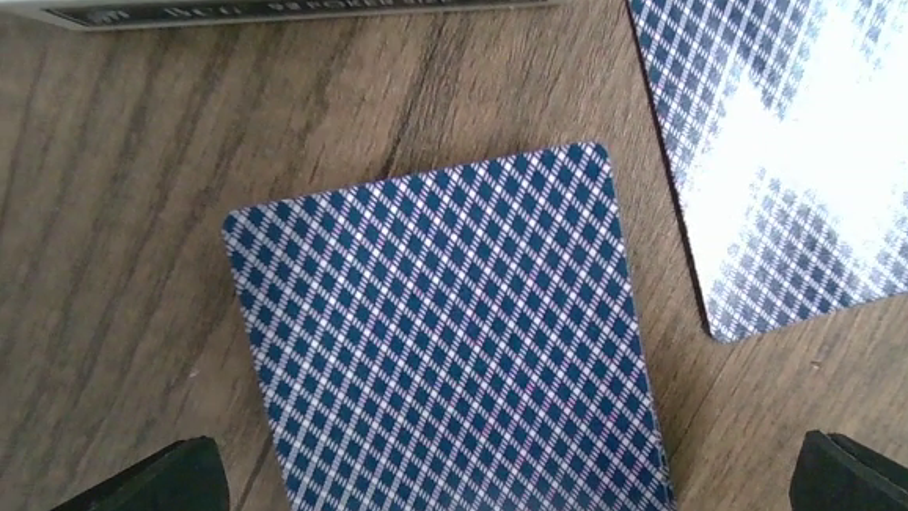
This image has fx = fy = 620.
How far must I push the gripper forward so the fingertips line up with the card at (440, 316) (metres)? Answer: 0.018 m
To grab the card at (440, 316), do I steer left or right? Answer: left
